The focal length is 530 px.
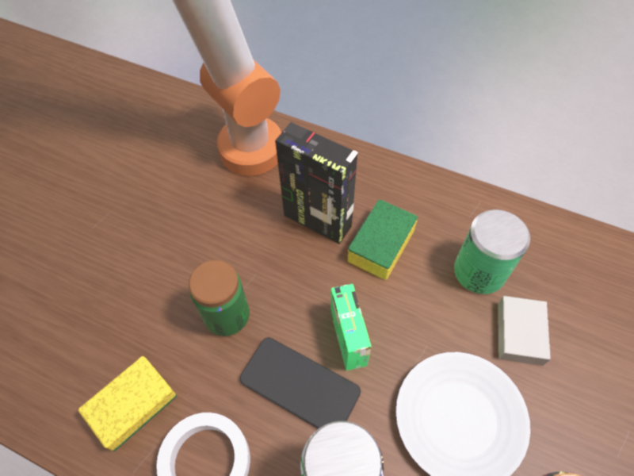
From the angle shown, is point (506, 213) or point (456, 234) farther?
point (456, 234)

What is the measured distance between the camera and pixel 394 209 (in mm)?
773

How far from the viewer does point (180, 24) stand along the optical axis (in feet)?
7.145

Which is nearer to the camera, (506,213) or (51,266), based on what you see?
(506,213)

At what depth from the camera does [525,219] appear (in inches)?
31.80

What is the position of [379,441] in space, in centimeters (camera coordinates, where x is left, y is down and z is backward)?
(-7.6, 24.9, -64.6)

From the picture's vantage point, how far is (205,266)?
648 millimetres

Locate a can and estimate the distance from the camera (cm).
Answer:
(490, 251), 65.4 cm

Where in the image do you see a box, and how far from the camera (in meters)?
(316, 181), 0.688 meters

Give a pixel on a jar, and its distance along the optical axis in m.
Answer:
[219,297], 0.627 m

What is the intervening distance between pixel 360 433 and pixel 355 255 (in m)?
0.283

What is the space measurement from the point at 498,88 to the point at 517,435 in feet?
5.283

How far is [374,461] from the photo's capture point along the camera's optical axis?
502 millimetres

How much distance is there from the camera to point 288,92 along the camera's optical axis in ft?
6.461

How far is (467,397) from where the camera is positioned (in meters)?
0.668

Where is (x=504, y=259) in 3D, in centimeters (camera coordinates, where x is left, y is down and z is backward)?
(-23.2, 2.6, -65.2)

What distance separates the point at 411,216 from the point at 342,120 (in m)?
1.195

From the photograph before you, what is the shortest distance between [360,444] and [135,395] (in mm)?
299

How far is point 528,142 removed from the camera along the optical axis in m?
1.829

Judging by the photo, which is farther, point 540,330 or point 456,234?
point 456,234
